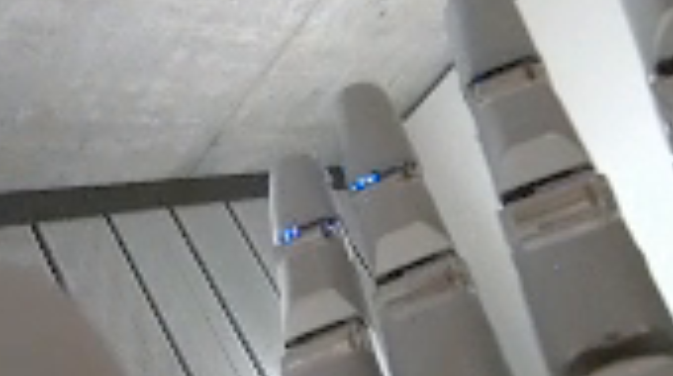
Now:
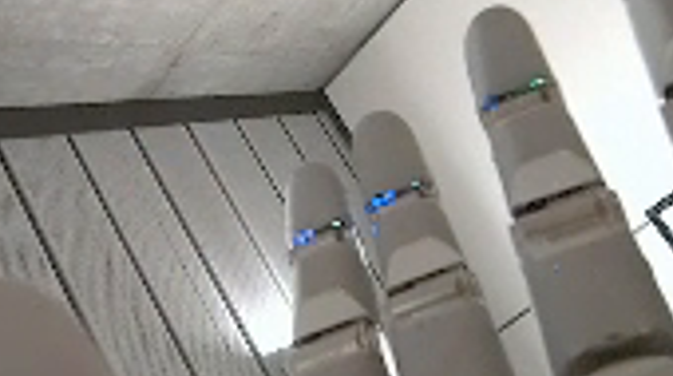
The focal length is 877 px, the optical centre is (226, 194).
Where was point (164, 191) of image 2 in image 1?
[200, 265]
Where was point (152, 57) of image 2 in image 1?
[191, 136]
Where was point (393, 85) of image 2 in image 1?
[437, 159]
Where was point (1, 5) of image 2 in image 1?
[41, 90]
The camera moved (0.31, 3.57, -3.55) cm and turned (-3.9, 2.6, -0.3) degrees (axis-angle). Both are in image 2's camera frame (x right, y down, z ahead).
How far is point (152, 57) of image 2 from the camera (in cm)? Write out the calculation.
Match in image 1: (191, 136)
Lens distortion: small, but non-square pixels can throw off triangulation
Estimated depth: about 209.8 cm
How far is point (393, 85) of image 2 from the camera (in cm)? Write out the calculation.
Match in image 1: (437, 159)
Lens distortion: small, but non-square pixels can throw off triangulation
Estimated depth: about 260.8 cm
